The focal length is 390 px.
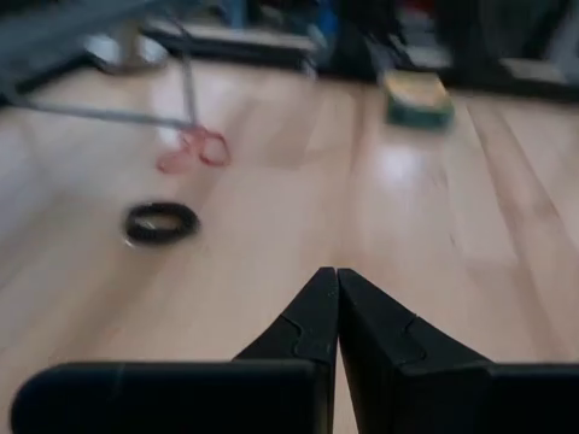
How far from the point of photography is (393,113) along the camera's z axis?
451 mm

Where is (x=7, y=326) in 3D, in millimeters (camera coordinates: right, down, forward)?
(-158, 61, 221)

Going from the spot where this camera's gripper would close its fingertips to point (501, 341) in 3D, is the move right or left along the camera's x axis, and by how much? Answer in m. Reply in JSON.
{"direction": "right", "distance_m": 0.112}

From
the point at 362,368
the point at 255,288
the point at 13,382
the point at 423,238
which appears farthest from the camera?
the point at 423,238

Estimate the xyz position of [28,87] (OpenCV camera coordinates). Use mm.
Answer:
(-308, -153, 469)

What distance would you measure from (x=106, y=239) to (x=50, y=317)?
2.74 inches

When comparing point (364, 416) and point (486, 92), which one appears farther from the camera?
point (486, 92)

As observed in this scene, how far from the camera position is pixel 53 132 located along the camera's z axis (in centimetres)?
40.5

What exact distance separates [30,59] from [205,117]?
0.25 metres

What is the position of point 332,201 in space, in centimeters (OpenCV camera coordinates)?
(3.7, -1.3, 33.1)

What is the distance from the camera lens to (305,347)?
63 mm

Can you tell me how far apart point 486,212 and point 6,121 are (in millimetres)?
486

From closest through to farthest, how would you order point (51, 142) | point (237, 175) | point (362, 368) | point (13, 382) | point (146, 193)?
point (362, 368) < point (13, 382) < point (146, 193) < point (237, 175) < point (51, 142)

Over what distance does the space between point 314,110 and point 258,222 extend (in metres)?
0.23

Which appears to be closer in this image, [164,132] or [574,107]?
[164,132]

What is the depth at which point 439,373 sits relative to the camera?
0.142 feet

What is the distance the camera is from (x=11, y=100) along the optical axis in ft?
1.45

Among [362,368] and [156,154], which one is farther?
[156,154]

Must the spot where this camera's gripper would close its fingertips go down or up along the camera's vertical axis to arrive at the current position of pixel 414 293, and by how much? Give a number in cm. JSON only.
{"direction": "down", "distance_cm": 3.0}

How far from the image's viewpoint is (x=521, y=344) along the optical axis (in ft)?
0.74

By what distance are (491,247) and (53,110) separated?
466 mm

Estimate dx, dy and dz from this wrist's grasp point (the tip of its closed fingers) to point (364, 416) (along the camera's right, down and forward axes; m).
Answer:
(0.001, 0.020, -0.033)

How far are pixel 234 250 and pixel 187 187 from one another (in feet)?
0.30

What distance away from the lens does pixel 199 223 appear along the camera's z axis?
294 millimetres

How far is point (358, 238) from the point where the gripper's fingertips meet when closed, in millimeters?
190

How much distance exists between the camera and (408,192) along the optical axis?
34.8 centimetres

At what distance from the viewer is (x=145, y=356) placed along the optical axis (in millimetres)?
210
